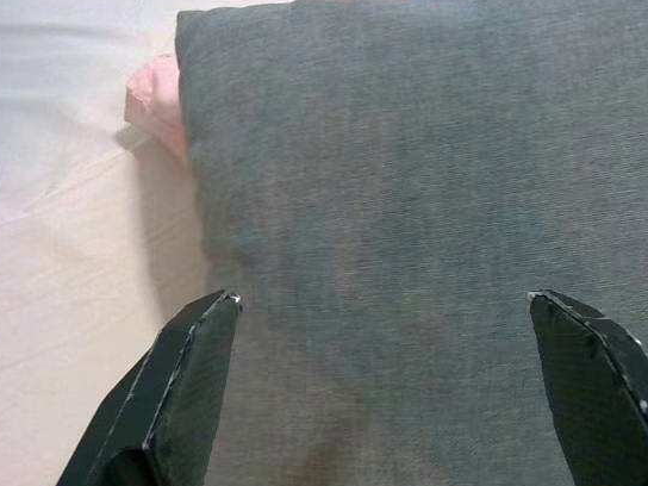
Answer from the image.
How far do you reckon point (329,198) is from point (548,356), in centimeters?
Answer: ~11.6cm
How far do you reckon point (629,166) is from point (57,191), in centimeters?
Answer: ~39.7cm
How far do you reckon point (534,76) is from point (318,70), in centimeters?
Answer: ~9.1cm
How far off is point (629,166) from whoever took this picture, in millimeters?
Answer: ~162mm
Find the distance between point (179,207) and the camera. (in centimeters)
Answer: ~38.0cm
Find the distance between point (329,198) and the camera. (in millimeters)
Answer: ~198mm
